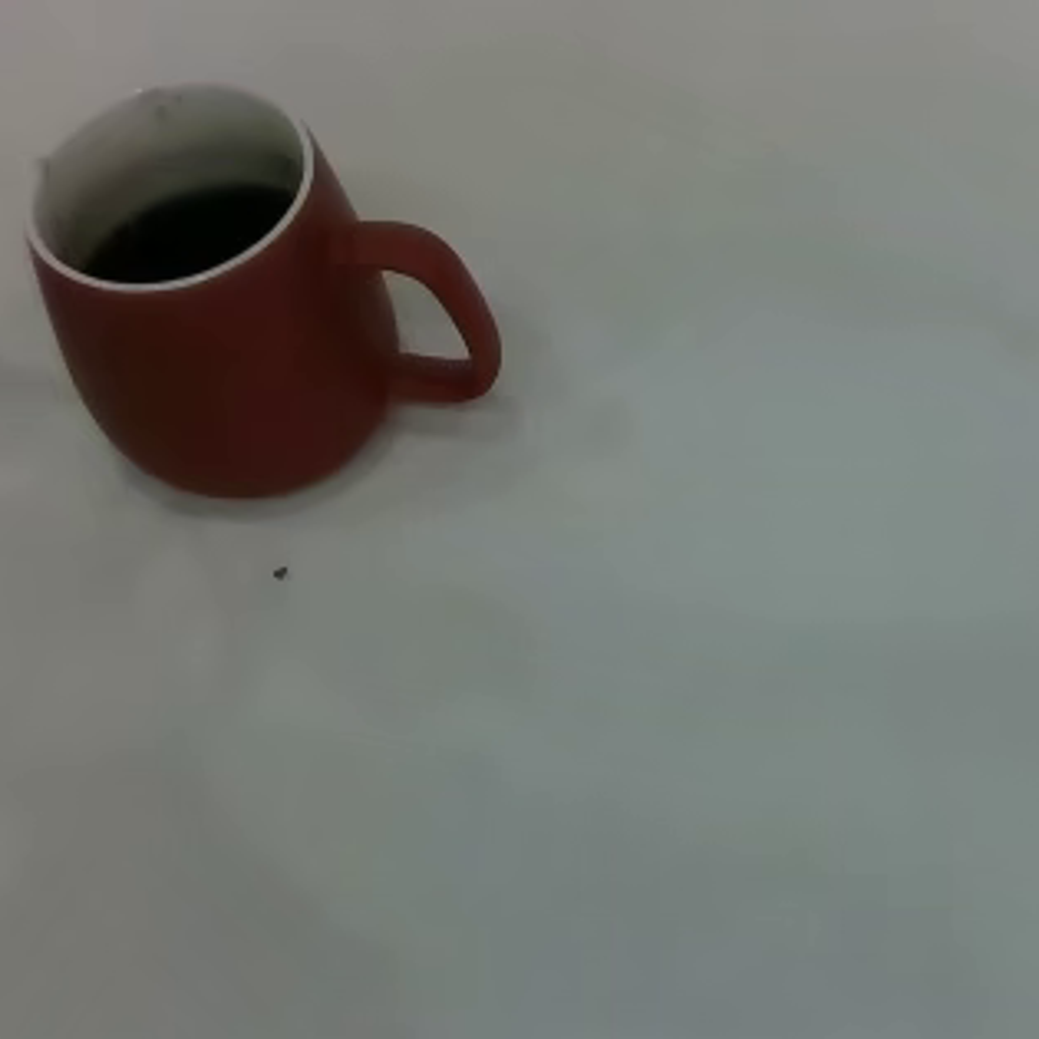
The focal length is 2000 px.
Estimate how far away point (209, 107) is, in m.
0.562
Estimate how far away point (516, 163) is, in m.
0.676
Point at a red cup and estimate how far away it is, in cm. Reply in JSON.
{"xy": [219, 347], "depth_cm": 54.4}
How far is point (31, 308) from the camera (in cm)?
65.1
